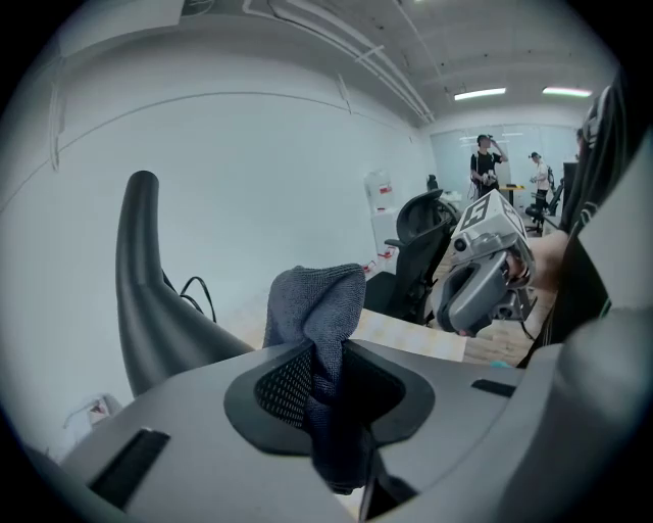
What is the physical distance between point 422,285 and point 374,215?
1.187m

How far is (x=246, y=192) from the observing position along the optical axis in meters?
0.859

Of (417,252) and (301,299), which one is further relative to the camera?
(417,252)

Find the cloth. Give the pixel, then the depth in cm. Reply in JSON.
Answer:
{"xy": [317, 306], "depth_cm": 10.0}

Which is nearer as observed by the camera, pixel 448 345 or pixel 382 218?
pixel 448 345

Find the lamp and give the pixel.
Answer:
(148, 285)

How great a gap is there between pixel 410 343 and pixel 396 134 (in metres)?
3.334

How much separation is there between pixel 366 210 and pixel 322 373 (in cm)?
182.8

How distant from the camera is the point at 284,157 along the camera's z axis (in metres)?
0.993

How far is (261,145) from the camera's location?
34.26 inches

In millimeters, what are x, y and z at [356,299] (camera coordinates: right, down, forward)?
(21, 25, 102)

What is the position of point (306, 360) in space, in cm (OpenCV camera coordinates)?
(-1.2, 6.1, 8.7)

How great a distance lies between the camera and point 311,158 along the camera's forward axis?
115.1 cm

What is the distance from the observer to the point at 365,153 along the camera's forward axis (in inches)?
64.05

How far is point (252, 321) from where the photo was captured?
0.679 meters

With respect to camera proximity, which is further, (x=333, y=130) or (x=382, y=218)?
(x=382, y=218)

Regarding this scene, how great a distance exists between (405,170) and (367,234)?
183.6 cm

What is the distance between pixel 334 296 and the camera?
10.1cm

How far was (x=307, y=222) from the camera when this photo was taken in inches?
46.68
